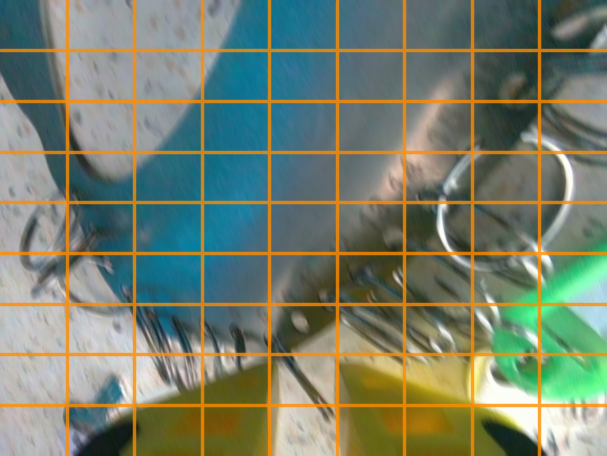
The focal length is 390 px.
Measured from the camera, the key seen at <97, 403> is 14 centimetres away.
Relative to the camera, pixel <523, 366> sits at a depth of 8 centimetres.
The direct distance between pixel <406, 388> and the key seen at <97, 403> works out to 12 centimetres.
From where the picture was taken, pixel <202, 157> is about 9 centimetres away.
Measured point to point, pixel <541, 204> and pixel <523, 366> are 3 centimetres apart.
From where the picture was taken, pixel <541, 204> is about 7 centimetres away.
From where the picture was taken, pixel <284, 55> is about 7 centimetres away.
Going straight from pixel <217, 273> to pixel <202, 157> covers 3 centimetres.
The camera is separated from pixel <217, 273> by 10 centimetres.
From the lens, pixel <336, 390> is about 9 centimetres away.
